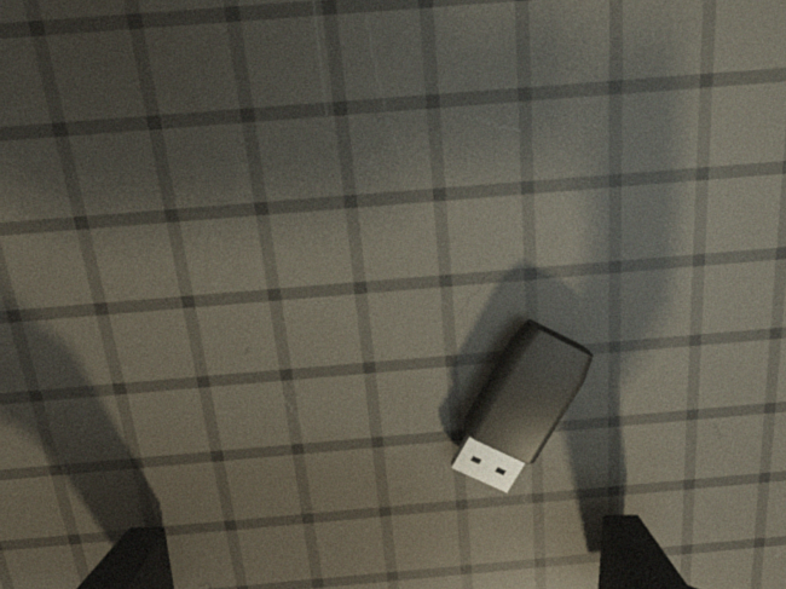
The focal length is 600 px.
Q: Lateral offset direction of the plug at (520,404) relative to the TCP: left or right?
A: Right.
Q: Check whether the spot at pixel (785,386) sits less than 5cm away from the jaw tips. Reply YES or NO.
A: NO.
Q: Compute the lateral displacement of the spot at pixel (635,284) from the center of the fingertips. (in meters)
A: 0.055m right.
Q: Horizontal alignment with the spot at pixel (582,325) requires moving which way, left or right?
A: Right.
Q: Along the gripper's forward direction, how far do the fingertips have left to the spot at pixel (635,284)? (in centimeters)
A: 0.6cm.
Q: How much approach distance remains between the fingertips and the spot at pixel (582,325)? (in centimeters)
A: 0.5cm.
